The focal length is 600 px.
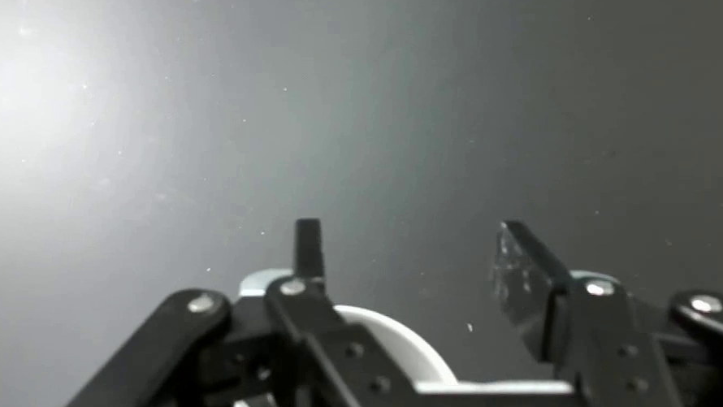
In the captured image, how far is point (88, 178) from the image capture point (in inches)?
14.07

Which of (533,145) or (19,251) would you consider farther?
(533,145)

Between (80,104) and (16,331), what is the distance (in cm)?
15.6

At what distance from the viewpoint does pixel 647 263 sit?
0.374m

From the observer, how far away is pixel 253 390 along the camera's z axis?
0.120 m

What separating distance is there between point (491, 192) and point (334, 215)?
0.335ft

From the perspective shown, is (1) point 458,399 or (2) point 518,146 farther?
(2) point 518,146

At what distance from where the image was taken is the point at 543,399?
99 millimetres

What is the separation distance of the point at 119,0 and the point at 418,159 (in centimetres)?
25.8

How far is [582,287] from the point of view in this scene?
132 mm

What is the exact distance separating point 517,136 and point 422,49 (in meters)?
0.096

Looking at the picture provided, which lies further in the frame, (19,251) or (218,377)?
(19,251)

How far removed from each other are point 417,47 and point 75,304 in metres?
0.290

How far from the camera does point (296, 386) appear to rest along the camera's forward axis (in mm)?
107

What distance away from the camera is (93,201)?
0.350 meters

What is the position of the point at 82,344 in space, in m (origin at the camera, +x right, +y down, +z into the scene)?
(-0.149, 0.076, 0.308)

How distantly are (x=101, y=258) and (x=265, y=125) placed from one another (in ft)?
0.440

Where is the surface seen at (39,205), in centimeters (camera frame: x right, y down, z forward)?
(-19.5, 0.1, 34.5)

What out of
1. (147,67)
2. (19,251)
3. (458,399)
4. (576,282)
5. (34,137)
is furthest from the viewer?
(147,67)

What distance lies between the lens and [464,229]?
0.370 meters

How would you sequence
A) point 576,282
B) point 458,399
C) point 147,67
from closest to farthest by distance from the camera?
point 458,399 < point 576,282 < point 147,67

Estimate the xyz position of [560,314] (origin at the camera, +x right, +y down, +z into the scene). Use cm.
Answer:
(4.2, 2.4, 13.3)

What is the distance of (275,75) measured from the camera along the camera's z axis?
0.415 metres
